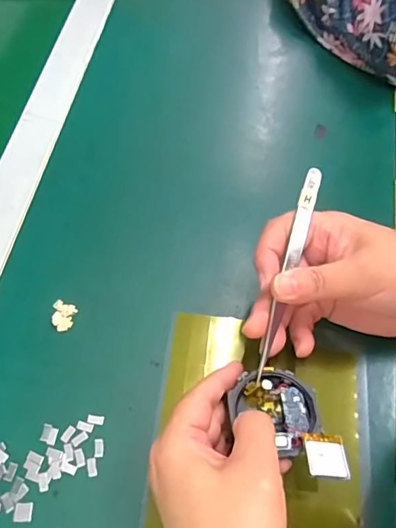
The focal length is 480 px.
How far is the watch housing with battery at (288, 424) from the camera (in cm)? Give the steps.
Endpoints: (226, 400), (350, 474)
Real size: about 8.1 cm
Size in pixels = sqrt((350 - 226)^2 + (474 - 400)^2) = 144 px
Distance = focal length * real size / size in pixels = 480 * 8.1 / 144 = 27.0 cm
